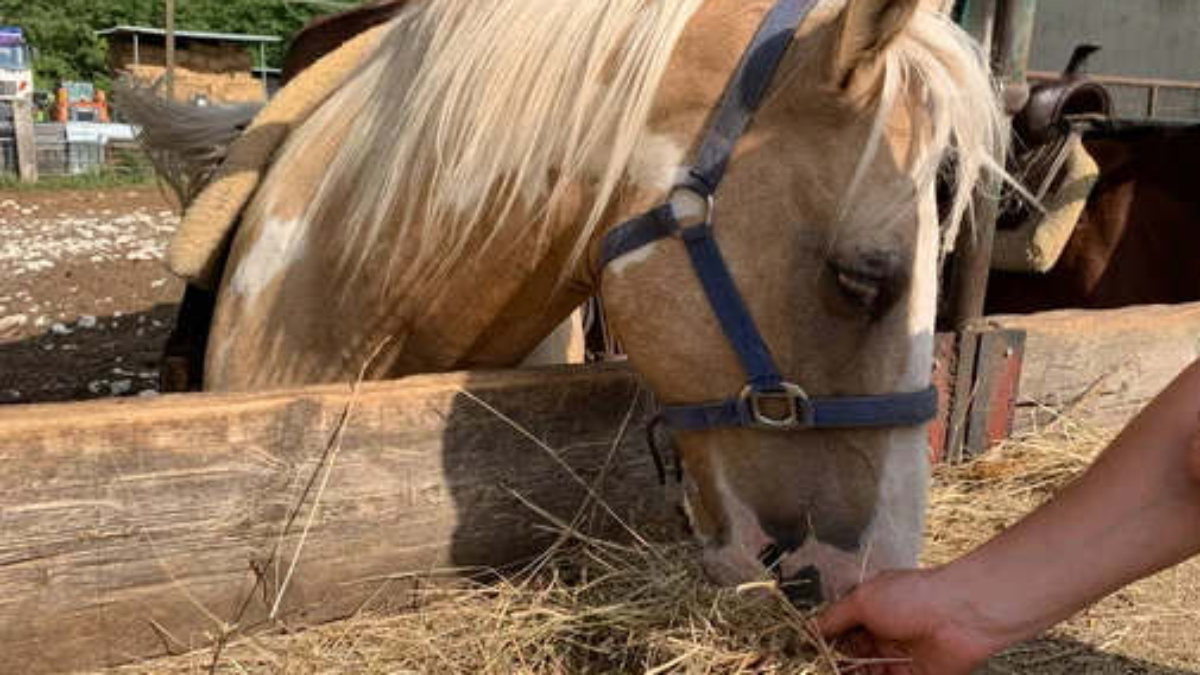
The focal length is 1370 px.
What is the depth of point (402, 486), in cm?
131.8
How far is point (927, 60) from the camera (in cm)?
127.9
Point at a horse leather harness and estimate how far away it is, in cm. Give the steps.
Position in the image: (718, 284)
Endpoints: (775, 3), (775, 431)
Size in pixels = 431 - 3 = 428 px
Physical size ≈ 40.0 cm
Depth = focal length * physical size / size in pixels = 1370 * 40.0 / 428 = 128.0 cm
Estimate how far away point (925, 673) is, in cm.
113.5
